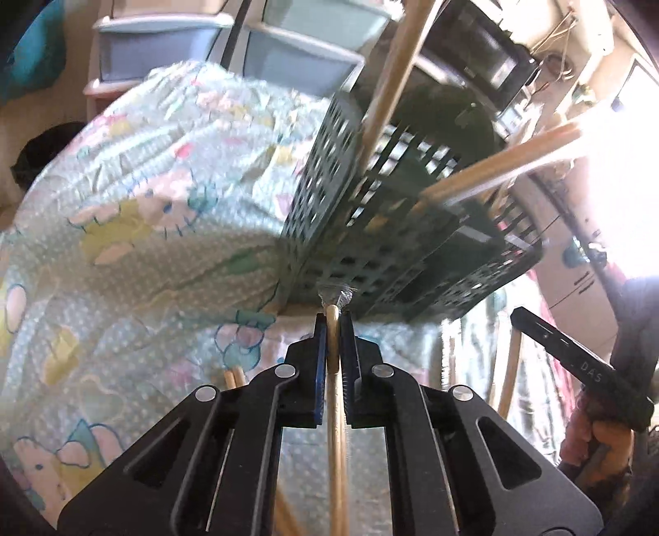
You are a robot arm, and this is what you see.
the surface at (306, 148)–the surface at (448, 101) distance: 20.0 cm
the surface at (425, 227) distance from viewpoint: 11.2 cm
the surface at (306, 148)-the surface at (123, 198) closer to camera: The surface at (123, 198)
the surface at (427, 318) camera distance: 20.4 cm
the surface at (363, 186) camera range: 9.2 cm
measured depth of the surface at (448, 101): 12.4 cm
lens-to-surface at (132, 395) distance: 8.7 cm
